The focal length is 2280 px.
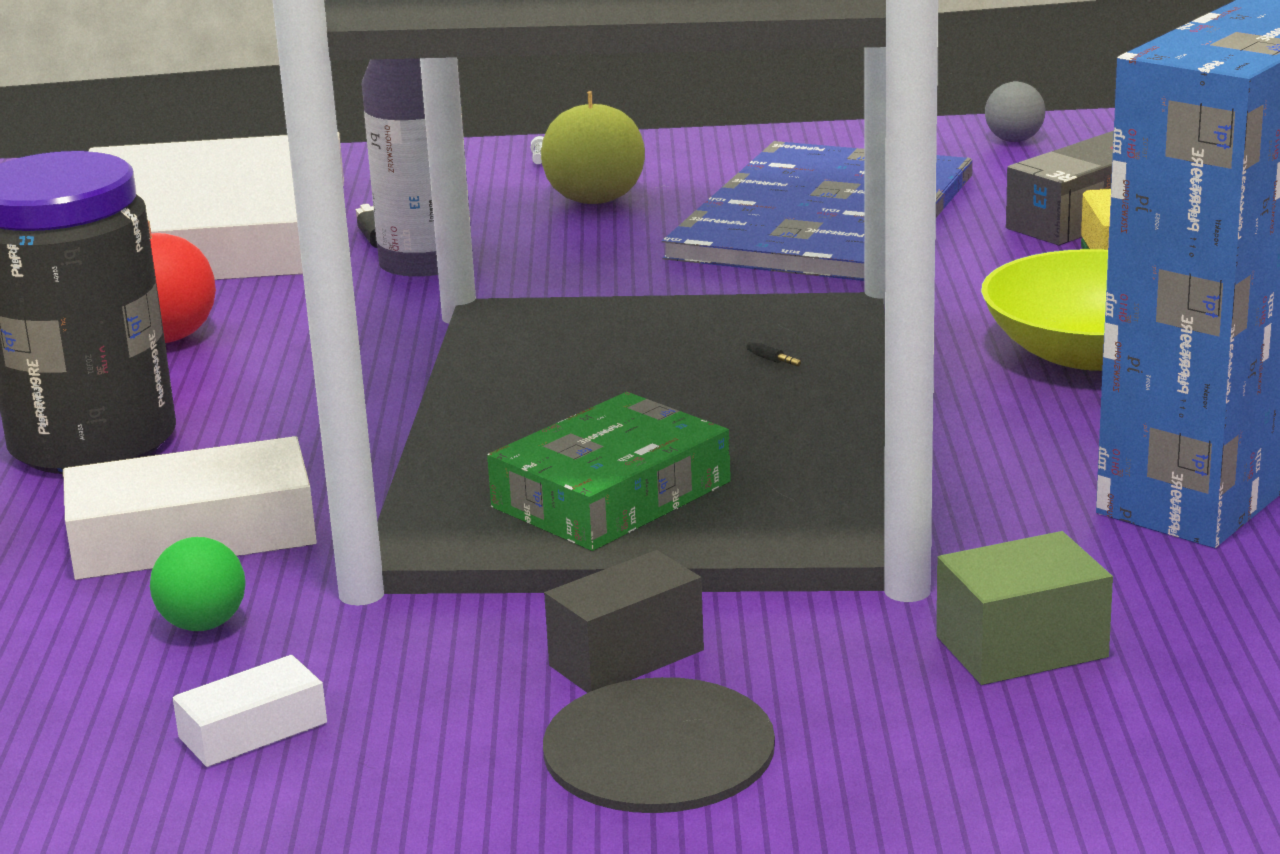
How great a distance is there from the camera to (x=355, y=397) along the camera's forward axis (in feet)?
3.10

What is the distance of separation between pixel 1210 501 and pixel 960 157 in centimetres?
51.7

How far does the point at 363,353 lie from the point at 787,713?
17.06 inches

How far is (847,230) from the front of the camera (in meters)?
1.35

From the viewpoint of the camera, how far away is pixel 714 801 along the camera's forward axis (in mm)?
836

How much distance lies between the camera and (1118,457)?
1.01 metres

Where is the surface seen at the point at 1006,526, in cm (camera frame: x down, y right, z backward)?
(4.5, 16.5, -102.4)

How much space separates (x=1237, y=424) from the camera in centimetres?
98.2

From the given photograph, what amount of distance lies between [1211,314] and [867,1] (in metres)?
0.20

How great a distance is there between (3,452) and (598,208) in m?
0.44

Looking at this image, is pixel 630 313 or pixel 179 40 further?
pixel 179 40

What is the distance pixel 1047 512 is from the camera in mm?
1035

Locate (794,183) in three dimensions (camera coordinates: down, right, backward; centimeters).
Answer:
(-15.3, 9.7, -142.9)

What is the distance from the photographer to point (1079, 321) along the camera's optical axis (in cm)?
122.6

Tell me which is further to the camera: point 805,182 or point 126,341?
point 805,182

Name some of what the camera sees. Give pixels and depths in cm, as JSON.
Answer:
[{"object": "block", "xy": [249, 710], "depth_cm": 87.3}]

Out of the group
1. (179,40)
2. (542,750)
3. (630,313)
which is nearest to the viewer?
(542,750)

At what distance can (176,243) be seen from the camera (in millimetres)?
1245
